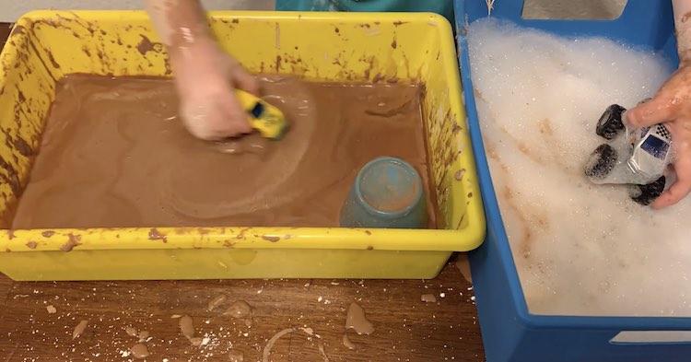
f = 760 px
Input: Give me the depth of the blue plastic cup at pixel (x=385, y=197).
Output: 71.9 cm
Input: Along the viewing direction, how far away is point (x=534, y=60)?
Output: 84.4 cm
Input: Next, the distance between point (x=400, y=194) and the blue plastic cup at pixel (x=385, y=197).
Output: 1.4 cm
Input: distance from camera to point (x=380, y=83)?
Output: 88.6 cm
